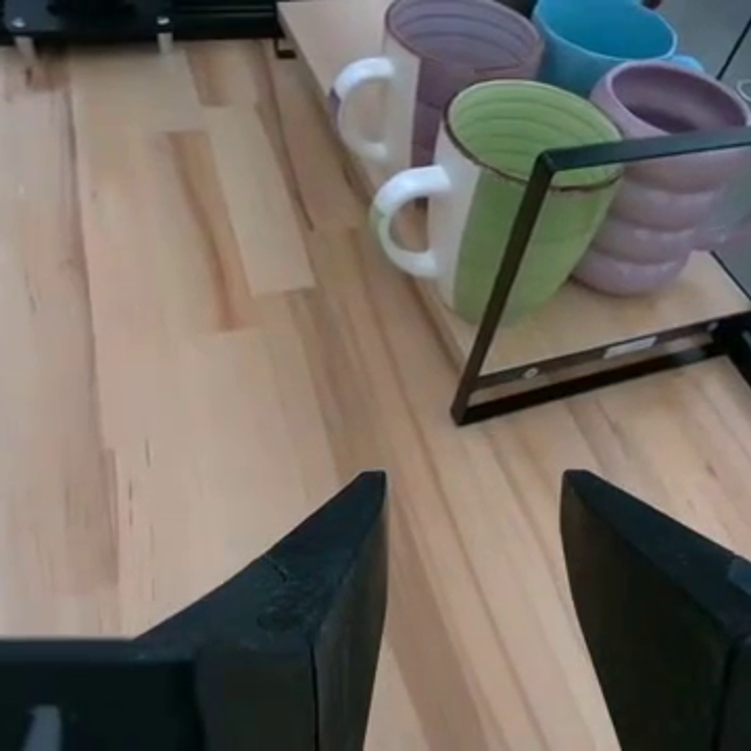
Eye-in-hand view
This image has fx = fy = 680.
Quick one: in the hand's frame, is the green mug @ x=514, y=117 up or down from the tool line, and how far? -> Up by 60 mm.
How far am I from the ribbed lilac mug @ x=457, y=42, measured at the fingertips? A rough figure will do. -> 322 mm.
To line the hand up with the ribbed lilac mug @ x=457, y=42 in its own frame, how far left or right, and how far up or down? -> Right by 10 mm / up by 98 mm.
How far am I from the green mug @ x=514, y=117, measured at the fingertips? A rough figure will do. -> 268 mm.
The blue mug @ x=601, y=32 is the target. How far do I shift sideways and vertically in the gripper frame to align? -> Right by 102 mm / up by 111 mm.
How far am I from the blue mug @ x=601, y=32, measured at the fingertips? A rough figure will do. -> 398 mm.
